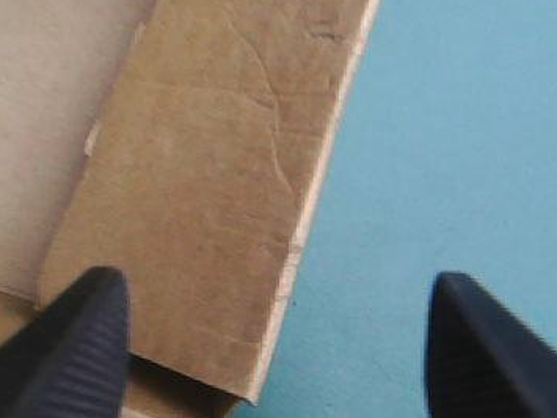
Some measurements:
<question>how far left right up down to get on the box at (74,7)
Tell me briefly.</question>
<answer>0.087 m left and 0.000 m up should do it.</answer>
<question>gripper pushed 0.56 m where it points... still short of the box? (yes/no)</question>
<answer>no</answer>
